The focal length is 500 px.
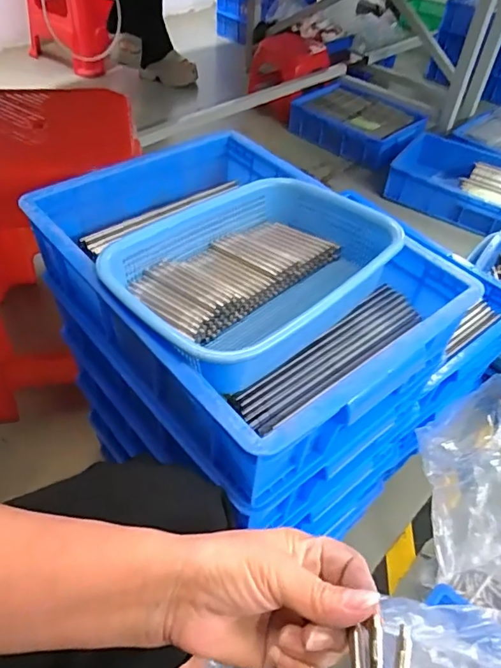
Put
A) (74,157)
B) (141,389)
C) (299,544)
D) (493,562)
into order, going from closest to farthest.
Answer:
(299,544) < (141,389) < (493,562) < (74,157)

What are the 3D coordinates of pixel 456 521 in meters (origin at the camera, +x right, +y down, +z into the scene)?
(0.325, 0.295, 0.790)

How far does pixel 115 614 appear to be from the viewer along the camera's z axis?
28.4cm

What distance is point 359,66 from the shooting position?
208.6cm

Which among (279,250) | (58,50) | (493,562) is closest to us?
(279,250)

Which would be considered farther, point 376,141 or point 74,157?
point 376,141

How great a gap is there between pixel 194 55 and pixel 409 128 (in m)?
1.20

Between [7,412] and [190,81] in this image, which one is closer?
[7,412]

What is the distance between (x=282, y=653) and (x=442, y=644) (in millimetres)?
274

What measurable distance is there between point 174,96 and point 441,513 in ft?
6.27

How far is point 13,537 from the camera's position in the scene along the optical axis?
0.988ft

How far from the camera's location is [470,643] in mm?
466

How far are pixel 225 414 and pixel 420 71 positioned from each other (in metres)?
2.46

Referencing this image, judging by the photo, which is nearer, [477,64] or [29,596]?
[29,596]

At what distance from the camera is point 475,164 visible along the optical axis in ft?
5.17

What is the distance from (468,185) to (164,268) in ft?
4.24

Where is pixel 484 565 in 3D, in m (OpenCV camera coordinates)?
(0.359, 0.355, 0.769)

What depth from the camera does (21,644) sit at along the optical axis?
0.29 metres

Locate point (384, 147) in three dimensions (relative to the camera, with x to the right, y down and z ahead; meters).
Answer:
(0.439, -0.613, 1.649)

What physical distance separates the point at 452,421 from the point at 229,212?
0.55 metres

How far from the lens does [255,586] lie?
10.74 inches

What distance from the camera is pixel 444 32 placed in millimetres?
2151

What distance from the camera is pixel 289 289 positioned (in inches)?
22.23
